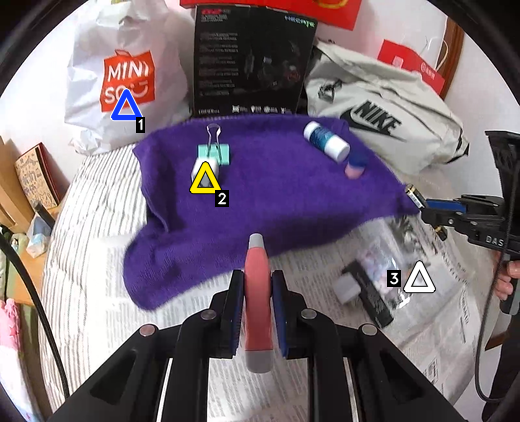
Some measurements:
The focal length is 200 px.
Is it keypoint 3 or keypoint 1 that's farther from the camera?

keypoint 1

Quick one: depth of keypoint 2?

approx. 20.8 cm

